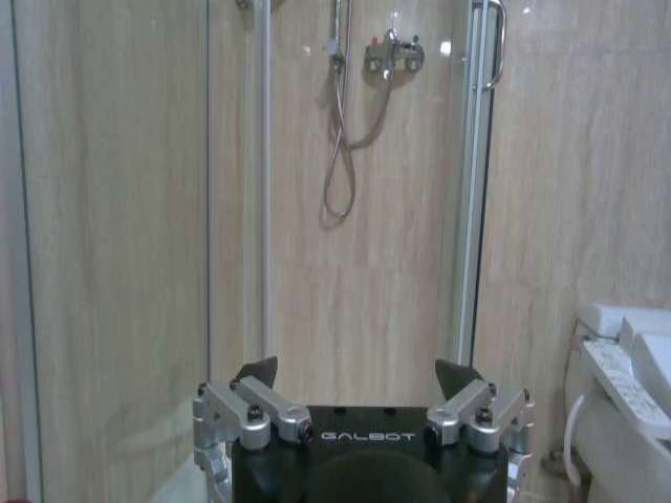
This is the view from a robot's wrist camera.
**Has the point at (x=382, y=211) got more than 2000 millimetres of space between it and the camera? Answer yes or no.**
no

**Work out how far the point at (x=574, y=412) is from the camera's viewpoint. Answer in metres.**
0.927 metres

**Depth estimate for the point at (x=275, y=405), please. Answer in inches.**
5.5 inches

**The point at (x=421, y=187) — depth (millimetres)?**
1167 millimetres

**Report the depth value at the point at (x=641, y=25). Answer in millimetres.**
1013 millimetres

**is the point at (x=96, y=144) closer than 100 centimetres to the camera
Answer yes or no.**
yes

